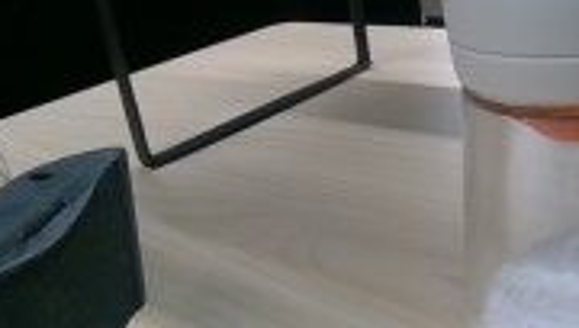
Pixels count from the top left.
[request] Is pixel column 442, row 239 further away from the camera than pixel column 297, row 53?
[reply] no
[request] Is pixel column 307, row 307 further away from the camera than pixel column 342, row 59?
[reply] no
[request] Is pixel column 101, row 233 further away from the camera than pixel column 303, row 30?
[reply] no
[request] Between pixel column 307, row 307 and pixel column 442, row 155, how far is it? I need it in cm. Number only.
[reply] 13.4
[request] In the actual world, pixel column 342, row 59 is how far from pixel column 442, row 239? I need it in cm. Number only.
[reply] 31.2
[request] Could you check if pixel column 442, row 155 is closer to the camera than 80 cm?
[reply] yes
